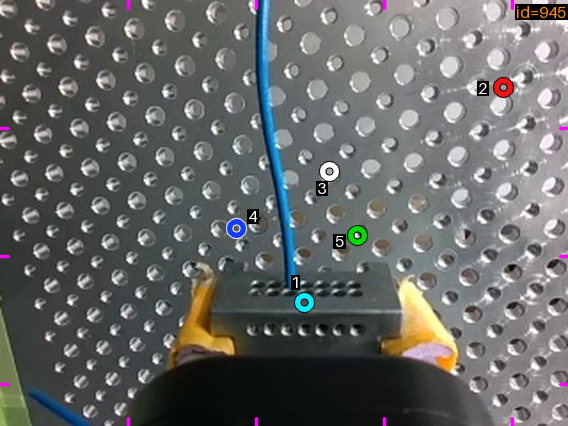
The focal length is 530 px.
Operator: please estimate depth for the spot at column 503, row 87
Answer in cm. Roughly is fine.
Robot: Around 24 cm.
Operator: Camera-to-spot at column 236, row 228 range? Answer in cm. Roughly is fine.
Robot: Around 27 cm.
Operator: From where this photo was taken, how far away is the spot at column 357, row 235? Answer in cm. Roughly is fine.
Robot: Around 27 cm.
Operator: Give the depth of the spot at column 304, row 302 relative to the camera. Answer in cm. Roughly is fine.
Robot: Around 12 cm.
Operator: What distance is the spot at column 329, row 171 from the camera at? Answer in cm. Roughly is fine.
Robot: Around 26 cm.
